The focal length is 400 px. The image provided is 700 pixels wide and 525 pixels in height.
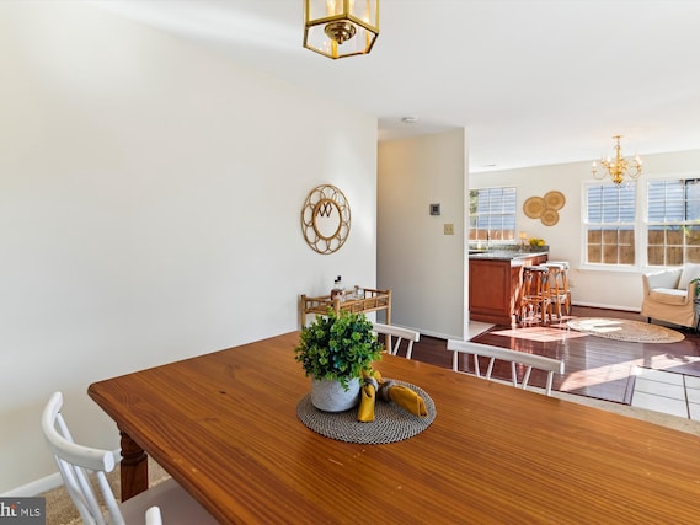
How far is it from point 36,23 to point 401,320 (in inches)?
165

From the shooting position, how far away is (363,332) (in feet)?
3.76

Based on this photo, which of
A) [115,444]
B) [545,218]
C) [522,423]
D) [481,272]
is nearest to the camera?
[522,423]

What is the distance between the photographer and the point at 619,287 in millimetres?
6290

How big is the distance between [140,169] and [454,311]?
344cm

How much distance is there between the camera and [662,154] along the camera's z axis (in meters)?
5.88

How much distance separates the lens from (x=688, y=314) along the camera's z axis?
482 centimetres

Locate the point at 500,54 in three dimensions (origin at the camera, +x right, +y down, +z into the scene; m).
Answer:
(0.97, -1.34, 2.55)

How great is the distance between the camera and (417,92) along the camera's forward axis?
3.26 meters

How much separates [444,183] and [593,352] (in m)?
2.38

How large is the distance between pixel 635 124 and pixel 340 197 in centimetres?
332

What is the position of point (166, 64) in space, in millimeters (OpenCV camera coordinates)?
(-1072, -1161, 2331)

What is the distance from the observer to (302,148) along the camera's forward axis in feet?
10.5

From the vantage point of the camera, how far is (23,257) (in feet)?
6.07

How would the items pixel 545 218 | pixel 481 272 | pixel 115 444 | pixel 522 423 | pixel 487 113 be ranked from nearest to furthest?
pixel 522 423, pixel 115 444, pixel 487 113, pixel 481 272, pixel 545 218

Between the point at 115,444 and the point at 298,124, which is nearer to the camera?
the point at 115,444

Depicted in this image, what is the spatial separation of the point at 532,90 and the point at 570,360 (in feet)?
8.35

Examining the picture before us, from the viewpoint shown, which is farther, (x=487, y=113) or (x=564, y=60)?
(x=487, y=113)

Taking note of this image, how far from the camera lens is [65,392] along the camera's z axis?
201 centimetres

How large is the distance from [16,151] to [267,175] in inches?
56.7

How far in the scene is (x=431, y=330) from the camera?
15.5ft

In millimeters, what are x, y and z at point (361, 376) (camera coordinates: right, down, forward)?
(34, 337, 1168)

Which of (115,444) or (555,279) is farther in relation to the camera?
(555,279)
